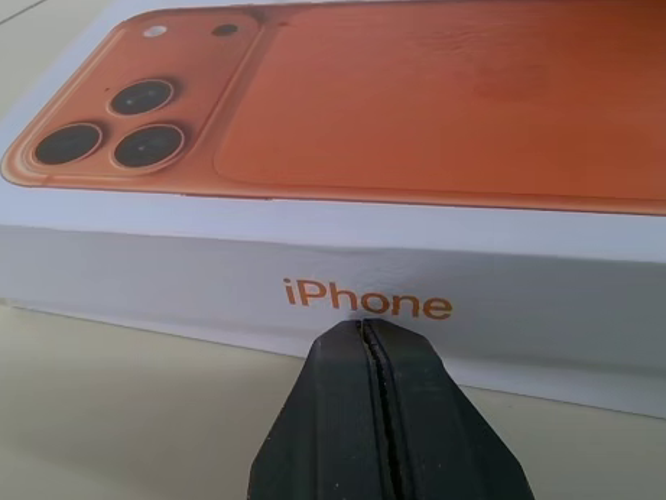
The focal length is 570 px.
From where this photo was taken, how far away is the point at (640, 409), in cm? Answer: ~10.5 cm
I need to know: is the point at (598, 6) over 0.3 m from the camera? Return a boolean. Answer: False
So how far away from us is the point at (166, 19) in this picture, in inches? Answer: ~6.2 in
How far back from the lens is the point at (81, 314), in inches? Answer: ~5.0 in
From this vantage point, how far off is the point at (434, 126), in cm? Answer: ~10.7 cm
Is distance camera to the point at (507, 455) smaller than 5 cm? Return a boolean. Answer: False
